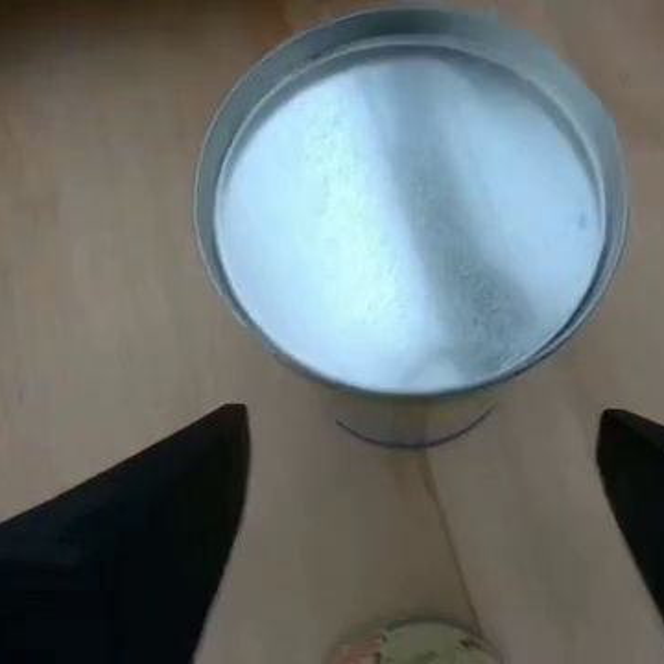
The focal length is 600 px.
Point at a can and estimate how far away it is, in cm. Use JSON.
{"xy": [414, 218], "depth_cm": 9.6}
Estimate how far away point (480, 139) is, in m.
0.099
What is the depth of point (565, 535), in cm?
17.4
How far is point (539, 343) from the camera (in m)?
0.093
